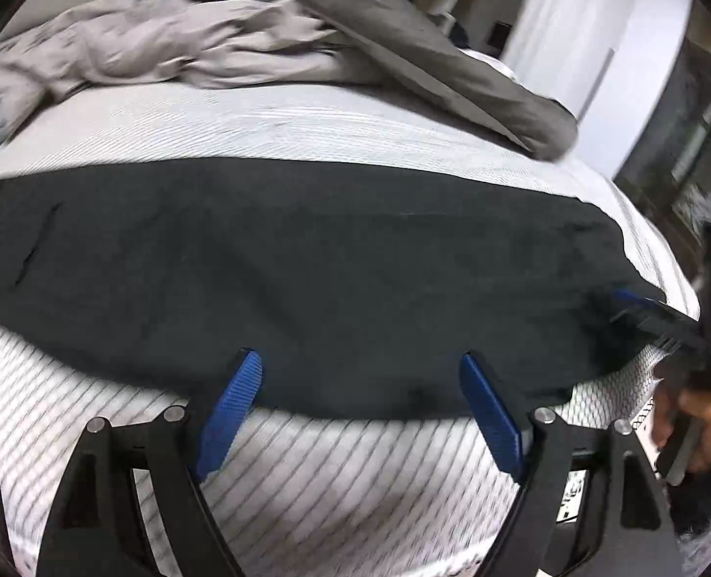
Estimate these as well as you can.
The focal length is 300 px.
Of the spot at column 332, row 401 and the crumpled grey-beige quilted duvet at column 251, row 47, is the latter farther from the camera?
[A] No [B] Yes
B
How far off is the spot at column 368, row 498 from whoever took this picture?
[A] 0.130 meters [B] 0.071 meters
A
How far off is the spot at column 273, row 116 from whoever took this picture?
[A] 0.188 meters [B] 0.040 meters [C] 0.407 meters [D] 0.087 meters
C
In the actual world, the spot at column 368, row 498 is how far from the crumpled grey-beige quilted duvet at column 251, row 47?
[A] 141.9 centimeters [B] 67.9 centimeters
B
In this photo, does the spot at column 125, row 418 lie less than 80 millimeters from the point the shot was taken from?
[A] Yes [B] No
B
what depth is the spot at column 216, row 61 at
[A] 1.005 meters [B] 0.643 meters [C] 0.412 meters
C
